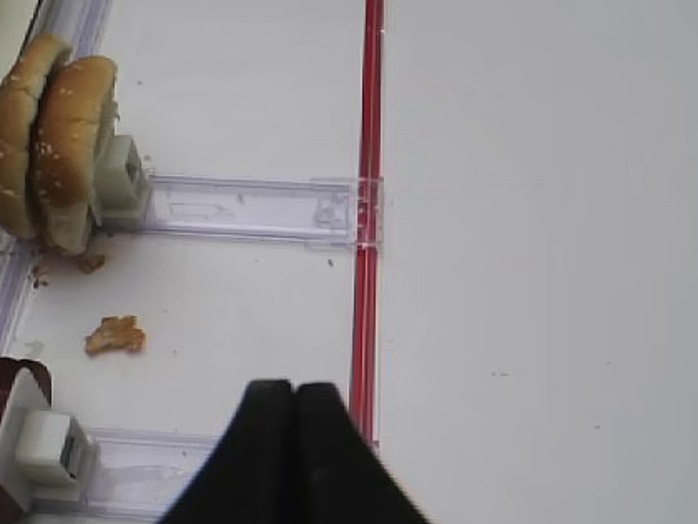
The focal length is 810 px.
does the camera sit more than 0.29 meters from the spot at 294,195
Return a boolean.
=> True
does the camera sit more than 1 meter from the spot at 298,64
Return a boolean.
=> False
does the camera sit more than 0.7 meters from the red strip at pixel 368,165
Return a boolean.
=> False
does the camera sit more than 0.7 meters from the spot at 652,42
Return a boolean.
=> False
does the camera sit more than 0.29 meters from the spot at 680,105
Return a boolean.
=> True
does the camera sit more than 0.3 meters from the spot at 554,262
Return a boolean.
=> True
